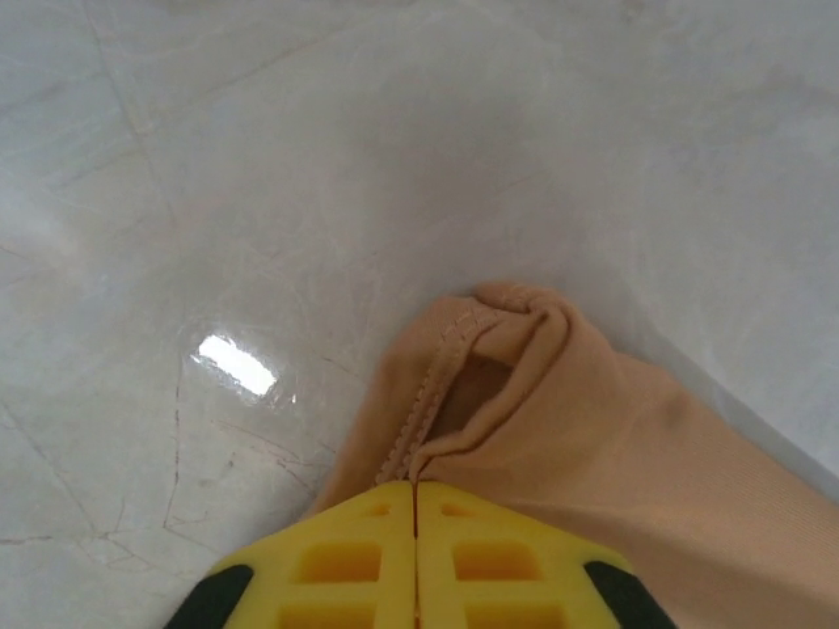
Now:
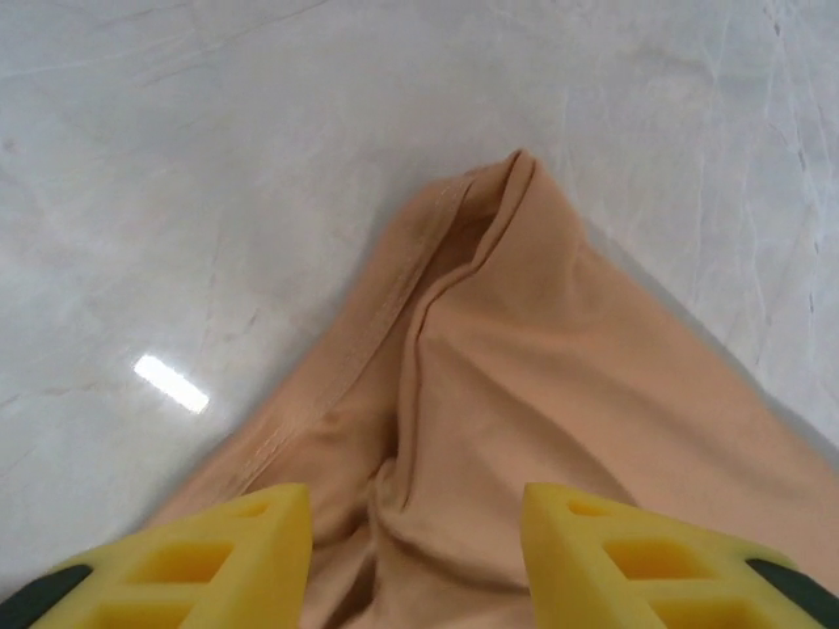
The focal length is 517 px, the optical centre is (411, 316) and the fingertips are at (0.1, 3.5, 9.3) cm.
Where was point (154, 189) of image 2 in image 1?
[92, 312]
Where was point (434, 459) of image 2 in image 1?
out of view
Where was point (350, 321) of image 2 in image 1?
[352, 470]
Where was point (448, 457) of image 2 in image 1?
out of view
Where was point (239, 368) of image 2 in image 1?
[220, 516]
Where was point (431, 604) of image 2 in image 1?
out of view
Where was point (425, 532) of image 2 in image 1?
out of view
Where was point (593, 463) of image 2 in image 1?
out of view
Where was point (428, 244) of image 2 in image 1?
[433, 390]
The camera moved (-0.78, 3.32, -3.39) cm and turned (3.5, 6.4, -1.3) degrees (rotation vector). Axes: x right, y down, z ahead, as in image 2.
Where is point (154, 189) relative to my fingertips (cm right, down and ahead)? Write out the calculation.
Same point in image 1: (92, 312)
Lens distortion: small
Without the rotation = (92, 312) rotated by (-3.5, -6.4, 1.3) degrees = (5, 336)
Shift in x = 5 − 154 = -149 px
Pixels from centre = 5 − 411 = -406 px
Depth = (focal length × move right − pixels from centre × move ahead) ÷ shift = (517 × (-0.78) − (-406) × (-3.39)) ÷ (-149) = (-403.26 − 1376.34) ÷ (-149) = -1779.6 ÷ (-149) = 11.9 cm
Right of the camera = (x − centre x) × depth ÷ focal length = (154 − 411) × 11.9 ÷ 517 = -5.9 cm
Down from the camera = (y − centre y) × depth ÷ focal length = (189 − 316) × 11.9 ÷ 517 = -2.9 cm
Offset = (right, down, depth) − fingertips = (-5.9, -2.9, 11.9) − (0.1, 3.5, 9.3) = (-6.0, -6.4, 2.6) cm
Would closing now pinch that exact spot? no
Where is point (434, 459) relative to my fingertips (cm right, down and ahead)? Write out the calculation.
Same point in image 1: out of view, so can't triangulate
Estimated depth ≈ 12.9 cm
Right of the camera = (x − centre x) × depth ÷ focal length = (434 − 411) × 12.9 ÷ 517 = 0.6 cm
Down from the camera = (y − centre y) × depth ÷ focal length = (459 − 316) × 12.9 ÷ 517 = 3.6 cm
Offset = (right, down, depth) − fingertips = (0.6, 3.6, 12.9) − (0.1, 3.5, 9.3) = (0.5, 0.1, 3.6) cm
Would closing now pinch that exact spot? no
